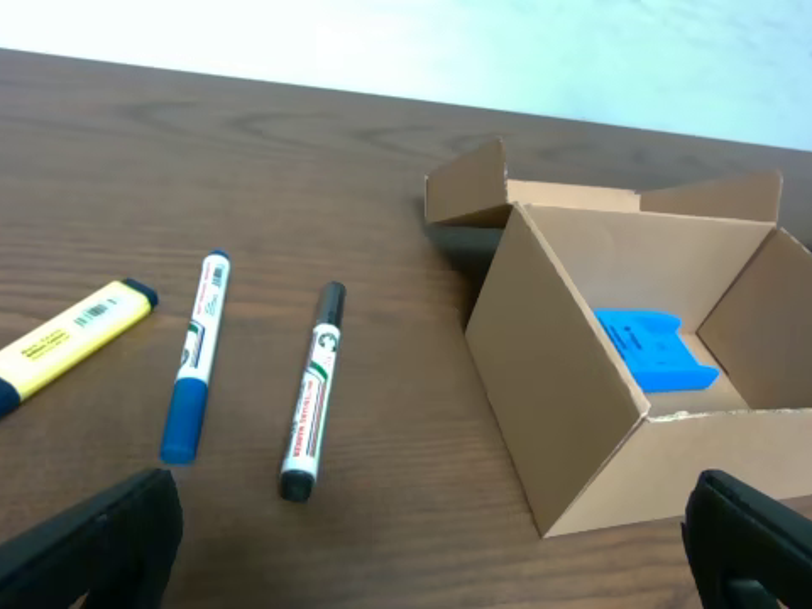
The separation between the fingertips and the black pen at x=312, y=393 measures 18.4 centimeters.
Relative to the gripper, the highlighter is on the left.
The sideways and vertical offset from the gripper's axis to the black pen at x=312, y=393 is 5.7 centimeters to the left and 8.5 centimeters down.
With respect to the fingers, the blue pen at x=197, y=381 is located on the left.
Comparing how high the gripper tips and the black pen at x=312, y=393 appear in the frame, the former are lower.
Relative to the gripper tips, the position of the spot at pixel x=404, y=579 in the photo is lower.
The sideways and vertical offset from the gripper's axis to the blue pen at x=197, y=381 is 11.0 centimeters to the left and 7.6 centimeters down.
